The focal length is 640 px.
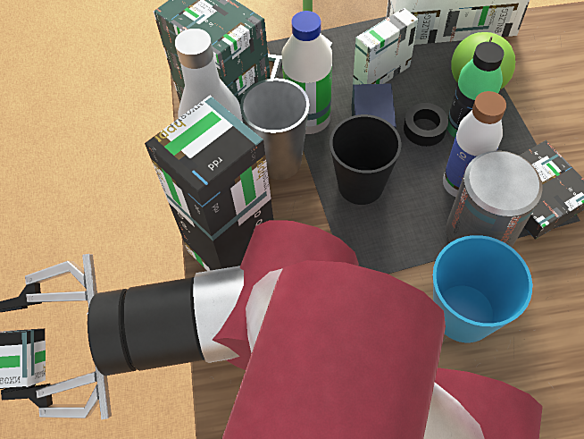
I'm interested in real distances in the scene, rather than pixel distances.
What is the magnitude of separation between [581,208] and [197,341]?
0.451 meters

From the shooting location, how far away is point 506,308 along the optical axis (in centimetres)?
61.4

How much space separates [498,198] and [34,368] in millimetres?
427

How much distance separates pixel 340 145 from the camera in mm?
694

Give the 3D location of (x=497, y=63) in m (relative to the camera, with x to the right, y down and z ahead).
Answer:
(0.214, -0.162, 0.653)

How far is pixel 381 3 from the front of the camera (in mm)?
1962

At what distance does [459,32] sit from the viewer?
32.31 inches

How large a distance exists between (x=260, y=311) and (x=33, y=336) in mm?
215

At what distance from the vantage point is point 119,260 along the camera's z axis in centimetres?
156.5

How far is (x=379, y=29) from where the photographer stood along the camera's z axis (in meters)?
0.736

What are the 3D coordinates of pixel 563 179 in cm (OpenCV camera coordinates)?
(29.9, -4.4, 69.3)

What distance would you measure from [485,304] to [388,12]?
398mm

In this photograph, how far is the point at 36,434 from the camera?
1377mm

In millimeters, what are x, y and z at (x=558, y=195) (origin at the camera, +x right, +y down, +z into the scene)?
(290, -26, 683)

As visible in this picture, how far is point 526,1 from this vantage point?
30.83 inches

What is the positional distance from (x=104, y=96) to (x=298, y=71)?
1.275 meters

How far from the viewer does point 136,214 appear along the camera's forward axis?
5.337 feet
